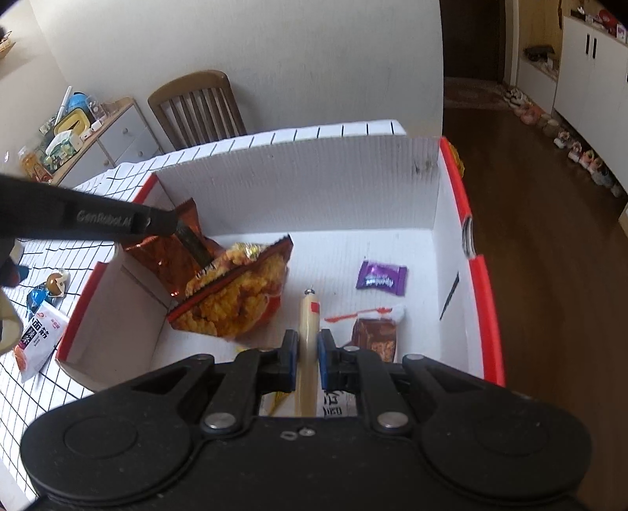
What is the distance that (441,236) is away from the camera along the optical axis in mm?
221

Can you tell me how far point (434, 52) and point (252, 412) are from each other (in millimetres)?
1161

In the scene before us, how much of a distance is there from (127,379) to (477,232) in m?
1.302

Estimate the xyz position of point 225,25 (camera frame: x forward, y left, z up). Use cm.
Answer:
(74.0, 29.5, 86.0)

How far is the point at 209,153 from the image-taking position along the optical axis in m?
0.459

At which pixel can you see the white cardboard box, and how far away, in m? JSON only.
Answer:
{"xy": [298, 185], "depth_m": 0.253}

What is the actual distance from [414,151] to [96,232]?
9.30 inches

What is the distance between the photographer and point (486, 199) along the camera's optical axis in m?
1.210

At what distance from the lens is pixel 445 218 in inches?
7.87

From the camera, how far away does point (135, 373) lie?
9.04 inches

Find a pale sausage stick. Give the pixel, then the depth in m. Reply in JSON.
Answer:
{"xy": [308, 326], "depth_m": 0.132}

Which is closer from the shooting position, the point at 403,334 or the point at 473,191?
the point at 403,334

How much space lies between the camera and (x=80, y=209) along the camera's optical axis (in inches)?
5.36

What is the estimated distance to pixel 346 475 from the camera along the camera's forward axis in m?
0.042

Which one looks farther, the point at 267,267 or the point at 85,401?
the point at 267,267

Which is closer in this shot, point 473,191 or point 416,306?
point 416,306

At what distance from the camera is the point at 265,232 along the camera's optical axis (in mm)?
313

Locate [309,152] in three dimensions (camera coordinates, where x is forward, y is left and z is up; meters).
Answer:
(0.225, -0.001, 0.094)

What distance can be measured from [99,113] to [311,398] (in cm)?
139.5

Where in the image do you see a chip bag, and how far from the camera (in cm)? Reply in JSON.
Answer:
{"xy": [240, 291], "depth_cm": 20.0}
